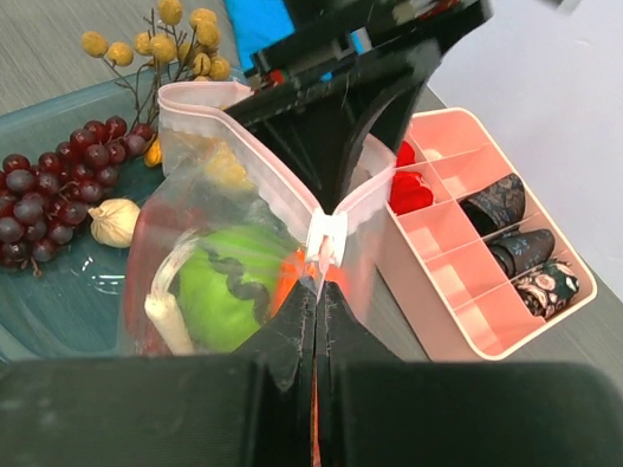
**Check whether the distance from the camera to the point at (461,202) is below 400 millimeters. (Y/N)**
N

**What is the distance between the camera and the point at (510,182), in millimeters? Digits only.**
581

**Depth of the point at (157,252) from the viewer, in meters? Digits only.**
0.233

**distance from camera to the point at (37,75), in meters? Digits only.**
0.526

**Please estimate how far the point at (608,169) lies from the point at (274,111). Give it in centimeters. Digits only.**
61.3

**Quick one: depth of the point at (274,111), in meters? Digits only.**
0.198

